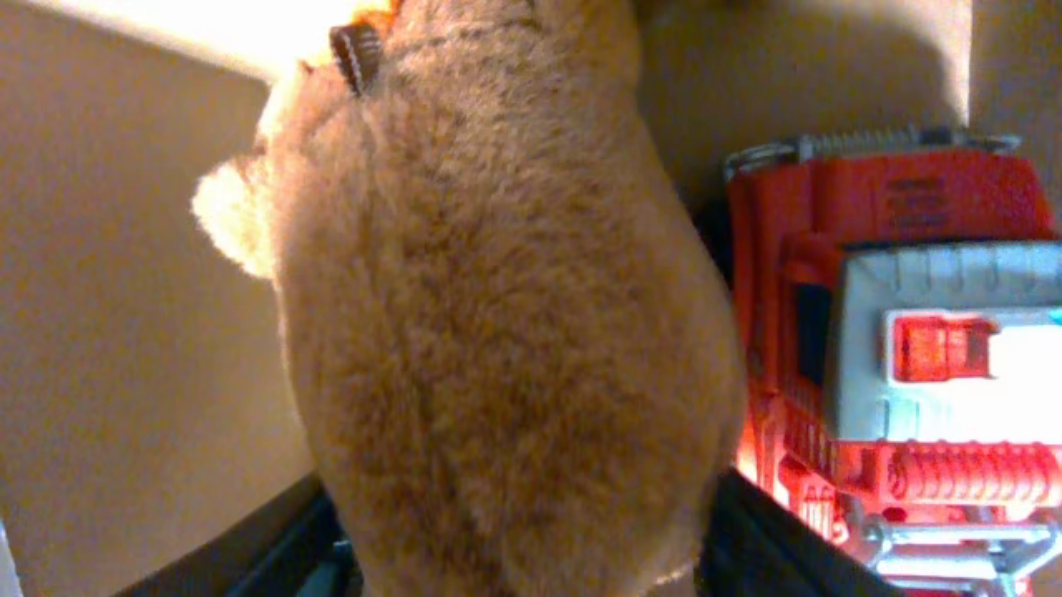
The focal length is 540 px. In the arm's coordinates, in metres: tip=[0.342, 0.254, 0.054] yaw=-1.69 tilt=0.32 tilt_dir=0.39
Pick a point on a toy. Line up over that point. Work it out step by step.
Toy: at (448, 206)
Where the gripper would land: (525, 493)
Offset right in the picture ≈ -0.009 m
Offset up in the picture ≈ 0.049 m
Picture right, in the arm's axes = (cos(yaw), sin(yaw)) = (cos(-1.69), sin(-1.69)) = (-0.119, -0.993)
Picture up, in the arm's axes = (-sin(yaw), cos(yaw)) = (0.993, -0.119)
Move = offset right × picture right + offset up × picture up = -0.009 × (-0.119, -0.993) + 0.049 × (0.993, -0.119) = (0.050, 0.003) m
Goal = tip + move = (0.342, 0.254) + (0.050, 0.003) = (0.392, 0.257) m
Distance to move = √(0.050² + 0.003²) = 0.050 m
Lined up already (within 0.02 m)? 0.050 ≥ 0.02, so no
